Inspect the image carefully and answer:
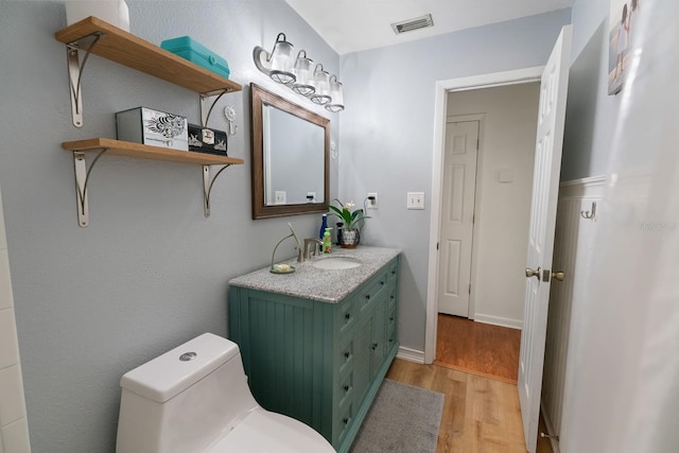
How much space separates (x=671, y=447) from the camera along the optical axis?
414mm

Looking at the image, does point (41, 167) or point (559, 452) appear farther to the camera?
point (559, 452)

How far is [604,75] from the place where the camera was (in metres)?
1.19

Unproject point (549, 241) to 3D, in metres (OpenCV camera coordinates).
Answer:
(0.96, 0.07, 1.37)

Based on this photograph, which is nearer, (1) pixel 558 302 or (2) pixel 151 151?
(2) pixel 151 151

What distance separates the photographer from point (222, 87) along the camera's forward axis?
3.87 feet

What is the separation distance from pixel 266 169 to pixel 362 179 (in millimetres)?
938

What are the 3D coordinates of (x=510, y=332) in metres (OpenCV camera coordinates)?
(1.59, 0.99, 2.79)

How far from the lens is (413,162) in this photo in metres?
2.20

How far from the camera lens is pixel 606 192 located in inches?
26.6

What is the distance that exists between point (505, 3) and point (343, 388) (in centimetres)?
228

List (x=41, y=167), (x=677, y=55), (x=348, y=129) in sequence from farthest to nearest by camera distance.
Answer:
(x=348, y=129)
(x=41, y=167)
(x=677, y=55)

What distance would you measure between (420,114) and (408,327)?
1601mm

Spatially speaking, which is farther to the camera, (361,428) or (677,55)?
(361,428)

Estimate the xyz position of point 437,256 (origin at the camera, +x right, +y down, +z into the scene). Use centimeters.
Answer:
(73, 22, 224)

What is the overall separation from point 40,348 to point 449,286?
3.03 metres

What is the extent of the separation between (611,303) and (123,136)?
4.46 ft

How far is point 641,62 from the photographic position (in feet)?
1.87

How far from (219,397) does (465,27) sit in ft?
8.08

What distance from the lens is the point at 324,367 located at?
1244 mm

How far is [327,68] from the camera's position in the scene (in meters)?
2.18

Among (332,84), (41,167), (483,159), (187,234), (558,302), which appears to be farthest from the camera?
(483,159)

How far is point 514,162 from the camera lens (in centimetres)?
272
